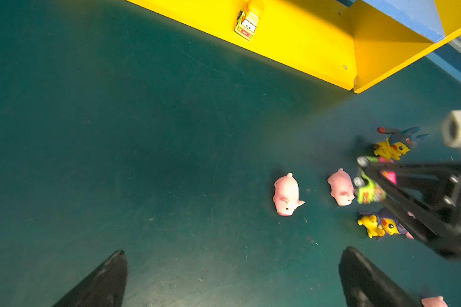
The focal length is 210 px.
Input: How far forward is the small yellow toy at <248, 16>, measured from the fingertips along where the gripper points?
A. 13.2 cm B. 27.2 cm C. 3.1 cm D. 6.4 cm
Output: B.
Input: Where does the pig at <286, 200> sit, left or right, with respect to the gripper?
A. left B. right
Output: B.
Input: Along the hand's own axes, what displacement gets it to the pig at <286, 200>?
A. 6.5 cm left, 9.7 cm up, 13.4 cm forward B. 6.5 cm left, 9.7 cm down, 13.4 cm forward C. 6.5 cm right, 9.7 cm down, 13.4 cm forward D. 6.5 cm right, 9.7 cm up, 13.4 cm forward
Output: C.
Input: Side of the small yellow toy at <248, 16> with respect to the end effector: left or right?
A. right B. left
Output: A.
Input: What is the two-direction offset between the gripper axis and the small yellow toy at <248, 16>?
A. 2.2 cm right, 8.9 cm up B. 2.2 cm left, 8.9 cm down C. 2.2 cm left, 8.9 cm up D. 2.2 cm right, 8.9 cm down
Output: A.
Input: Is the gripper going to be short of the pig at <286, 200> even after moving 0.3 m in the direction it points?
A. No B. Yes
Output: A.
